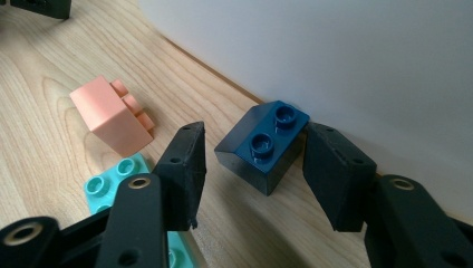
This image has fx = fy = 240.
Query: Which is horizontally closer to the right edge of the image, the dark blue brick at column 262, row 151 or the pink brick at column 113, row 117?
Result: the dark blue brick
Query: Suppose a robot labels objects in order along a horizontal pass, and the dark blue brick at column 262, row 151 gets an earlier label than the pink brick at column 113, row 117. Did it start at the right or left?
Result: right
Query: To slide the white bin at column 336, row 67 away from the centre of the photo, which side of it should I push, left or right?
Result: left
